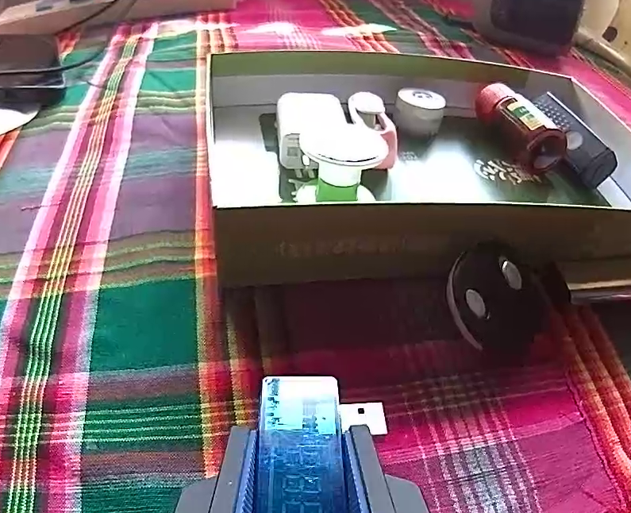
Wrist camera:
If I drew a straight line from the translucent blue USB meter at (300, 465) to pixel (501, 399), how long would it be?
7.9 cm
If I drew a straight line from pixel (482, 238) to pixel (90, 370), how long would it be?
14.6 cm
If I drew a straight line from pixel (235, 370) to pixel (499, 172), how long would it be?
17.8 cm
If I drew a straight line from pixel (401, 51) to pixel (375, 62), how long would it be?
13.0 cm
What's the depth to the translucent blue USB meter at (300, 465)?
10.6 cm
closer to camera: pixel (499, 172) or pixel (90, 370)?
pixel (90, 370)
